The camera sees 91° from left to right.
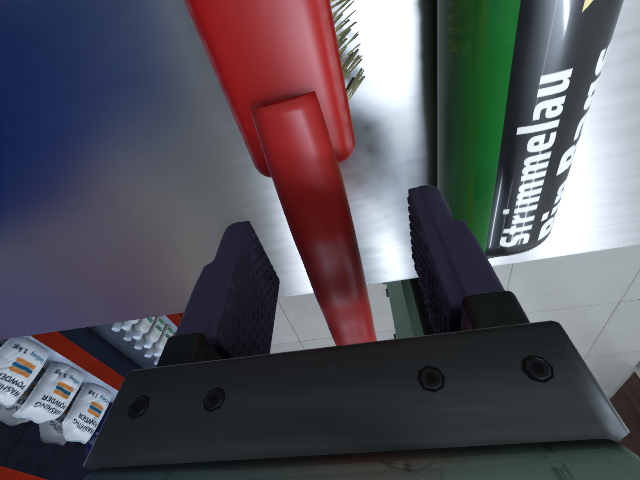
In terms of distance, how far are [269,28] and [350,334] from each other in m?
0.121

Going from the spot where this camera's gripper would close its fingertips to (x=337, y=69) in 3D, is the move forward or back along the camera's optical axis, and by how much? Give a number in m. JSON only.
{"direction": "back", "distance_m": 0.044}

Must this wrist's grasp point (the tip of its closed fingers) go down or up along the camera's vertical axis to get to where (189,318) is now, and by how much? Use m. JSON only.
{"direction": "down", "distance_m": 0.023}

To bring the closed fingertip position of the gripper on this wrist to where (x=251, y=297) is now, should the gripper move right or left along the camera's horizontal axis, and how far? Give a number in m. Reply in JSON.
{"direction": "left", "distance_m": 0.031}

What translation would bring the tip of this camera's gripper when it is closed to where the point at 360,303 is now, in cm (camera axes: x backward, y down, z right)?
(-0.3, 2.7, 1.1)

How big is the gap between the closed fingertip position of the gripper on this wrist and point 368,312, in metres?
0.038

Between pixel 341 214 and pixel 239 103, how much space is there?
4.7cm

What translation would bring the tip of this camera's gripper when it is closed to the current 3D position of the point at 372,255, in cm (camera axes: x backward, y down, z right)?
(-8.5, 1.0, 3.0)

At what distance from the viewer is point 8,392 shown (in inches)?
36.96

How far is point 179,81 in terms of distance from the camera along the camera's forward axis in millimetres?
144

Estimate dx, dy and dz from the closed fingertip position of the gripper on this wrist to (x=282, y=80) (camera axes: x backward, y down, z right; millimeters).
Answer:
(46, -43, -17)

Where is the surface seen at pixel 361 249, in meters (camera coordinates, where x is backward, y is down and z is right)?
(-0.213, 0.006, 0.028)

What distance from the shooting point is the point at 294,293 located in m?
0.245

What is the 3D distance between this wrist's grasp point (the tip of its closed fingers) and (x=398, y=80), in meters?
0.079

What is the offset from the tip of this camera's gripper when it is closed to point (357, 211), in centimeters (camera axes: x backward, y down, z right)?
(-6.0, -1.8, 1.6)

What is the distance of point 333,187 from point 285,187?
0.015 m

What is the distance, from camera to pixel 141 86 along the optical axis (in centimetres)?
14.5

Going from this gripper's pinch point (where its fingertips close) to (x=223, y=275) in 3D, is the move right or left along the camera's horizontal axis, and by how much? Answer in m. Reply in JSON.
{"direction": "left", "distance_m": 0.038}

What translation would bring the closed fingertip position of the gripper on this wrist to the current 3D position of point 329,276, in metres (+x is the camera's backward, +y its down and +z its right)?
(0.007, 0.014, -0.003)

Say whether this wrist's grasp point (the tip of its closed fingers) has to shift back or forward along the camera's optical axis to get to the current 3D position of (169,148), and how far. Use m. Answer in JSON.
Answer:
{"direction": "forward", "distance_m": 0.034}
